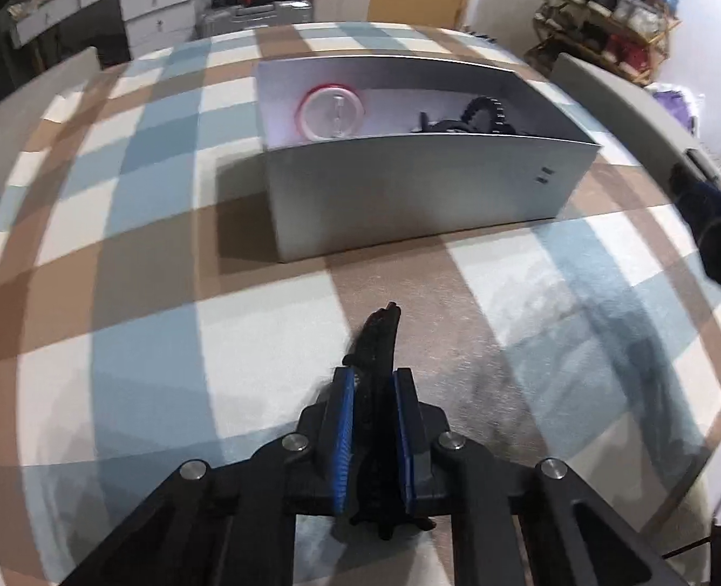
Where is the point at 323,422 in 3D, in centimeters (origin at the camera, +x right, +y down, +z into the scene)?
(-1.0, 3.6, 8.7)

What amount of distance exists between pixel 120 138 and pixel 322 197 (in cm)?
23.1

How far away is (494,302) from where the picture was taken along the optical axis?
6.05 inches

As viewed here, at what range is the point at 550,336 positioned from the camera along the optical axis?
0.147 metres

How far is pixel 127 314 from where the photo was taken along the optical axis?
0.436 ft

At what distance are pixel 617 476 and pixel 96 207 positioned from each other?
0.345 metres

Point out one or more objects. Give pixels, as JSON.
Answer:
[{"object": "loaded shoe rack", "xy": [610, 9]}]

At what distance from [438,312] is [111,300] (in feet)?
0.537

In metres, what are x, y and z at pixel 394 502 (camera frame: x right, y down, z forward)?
(0.011, 0.070, 0.095)

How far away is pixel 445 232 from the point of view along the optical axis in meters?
0.173

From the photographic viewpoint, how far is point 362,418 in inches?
4.46

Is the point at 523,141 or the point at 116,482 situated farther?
the point at 523,141

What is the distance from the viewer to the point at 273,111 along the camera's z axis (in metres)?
0.174

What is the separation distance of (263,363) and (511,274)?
0.131 meters

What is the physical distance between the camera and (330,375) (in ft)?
0.425

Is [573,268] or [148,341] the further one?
[573,268]

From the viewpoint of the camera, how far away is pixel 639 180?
0.257m

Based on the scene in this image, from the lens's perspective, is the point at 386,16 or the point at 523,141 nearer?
the point at 523,141
